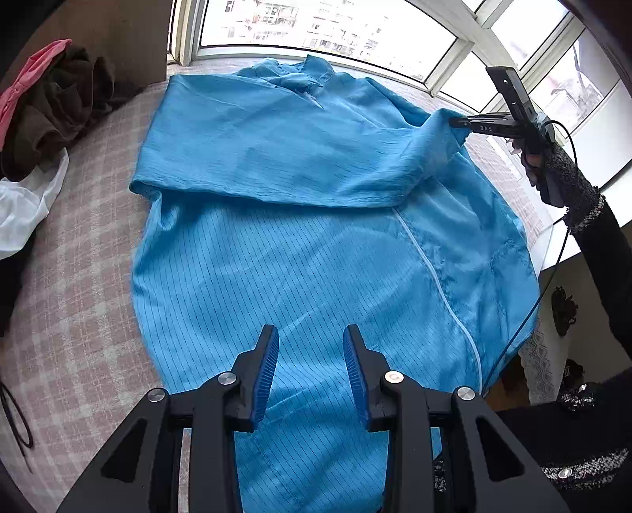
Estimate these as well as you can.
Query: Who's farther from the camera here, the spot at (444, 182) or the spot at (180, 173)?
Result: The spot at (444, 182)
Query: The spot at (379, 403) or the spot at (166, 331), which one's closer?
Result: The spot at (379, 403)
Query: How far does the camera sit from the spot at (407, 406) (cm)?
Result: 6.1 centimeters
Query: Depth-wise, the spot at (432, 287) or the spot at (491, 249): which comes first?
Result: The spot at (432, 287)
